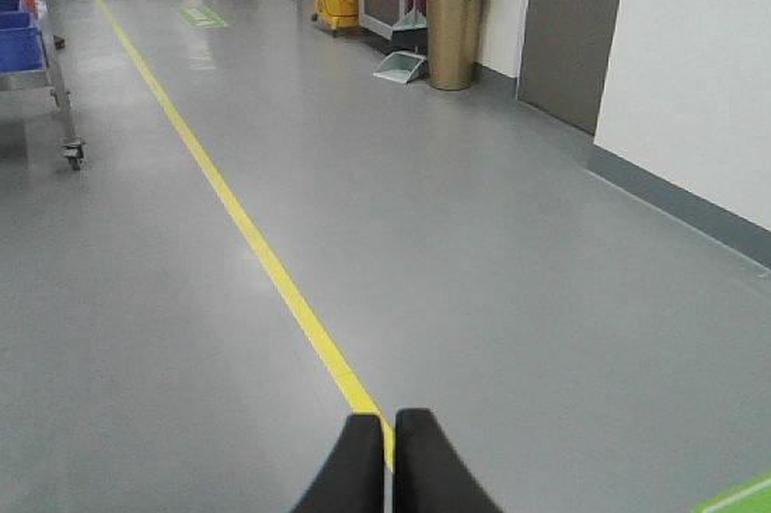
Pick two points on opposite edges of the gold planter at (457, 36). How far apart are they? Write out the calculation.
Physical span ≈ 26.5 cm
Edge pixels: (428, 36), (478, 36)
Span in the image = 478 − 428 = 50 px
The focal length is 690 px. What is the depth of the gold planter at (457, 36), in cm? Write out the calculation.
Depth = focal length × physical span ÷ span in the image = 690 × 26.5 ÷ 50 = 365.7 cm
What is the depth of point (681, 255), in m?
2.256
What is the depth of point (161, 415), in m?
1.573
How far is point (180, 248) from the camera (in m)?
2.223
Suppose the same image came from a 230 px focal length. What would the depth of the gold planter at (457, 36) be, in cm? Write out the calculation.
Depth = focal length × physical span ÷ span in the image = 230 × 26.5 ÷ 50 = 121.9 cm
